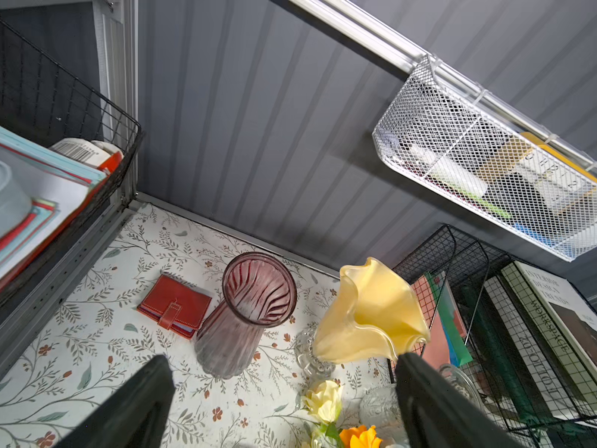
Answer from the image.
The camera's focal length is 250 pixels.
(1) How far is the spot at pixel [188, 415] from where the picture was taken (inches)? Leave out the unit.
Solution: 14.3
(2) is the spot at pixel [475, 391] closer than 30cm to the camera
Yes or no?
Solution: no
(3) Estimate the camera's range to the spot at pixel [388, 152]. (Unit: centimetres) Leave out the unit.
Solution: 36.6
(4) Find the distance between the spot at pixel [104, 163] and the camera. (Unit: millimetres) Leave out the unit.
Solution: 202
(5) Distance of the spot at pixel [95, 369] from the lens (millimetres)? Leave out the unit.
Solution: 345
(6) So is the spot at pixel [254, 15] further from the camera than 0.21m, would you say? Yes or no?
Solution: yes
